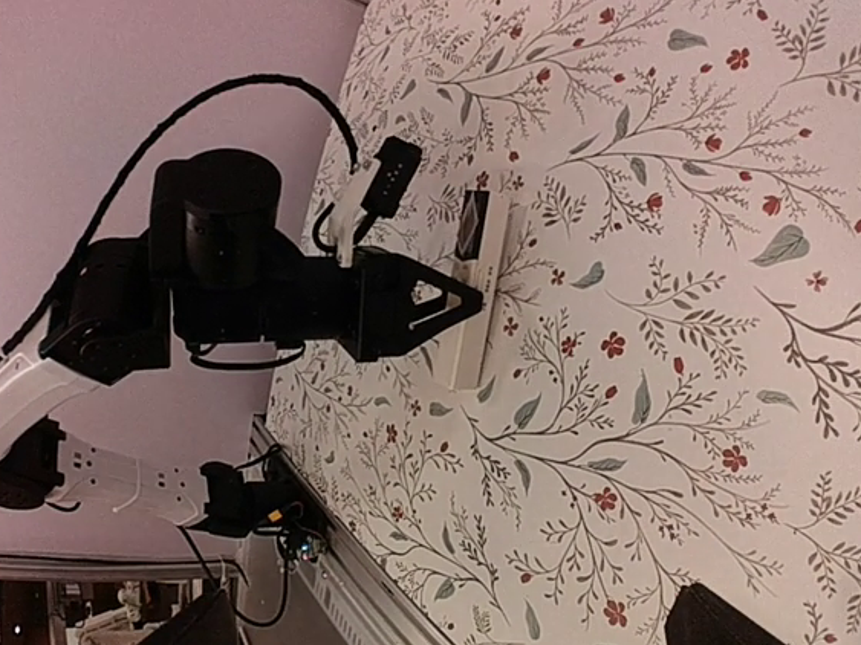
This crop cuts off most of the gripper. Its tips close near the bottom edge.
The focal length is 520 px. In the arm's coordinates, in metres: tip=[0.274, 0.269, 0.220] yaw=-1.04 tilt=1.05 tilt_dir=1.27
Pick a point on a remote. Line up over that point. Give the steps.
Remote: pixel (473, 338)
Going straight down, the gripper lands at: (763, 522)
Error right in the picture ≈ -0.201 m
Error up in the picture ≈ 0.146 m
Picture right, in the arm's axes = (cos(yaw), sin(yaw)) = (cos(-1.04), sin(-1.04)) = (0.506, -0.862)
Picture up, in the arm's axes = (-sin(yaw), cos(yaw)) = (0.862, 0.506)
Move = error right × picture right + error up × picture up = -0.201 × (0.506, -0.862) + 0.146 × (0.862, 0.506) = (0.024, 0.247) m
New position = tip + move = (0.274, 0.269) + (0.024, 0.247) = (0.298, 0.516) m
Length of the move = √(0.024² + 0.247²) = 0.248 m
Already lined up (within 0.02 m)? 0.248 ≥ 0.02, so no
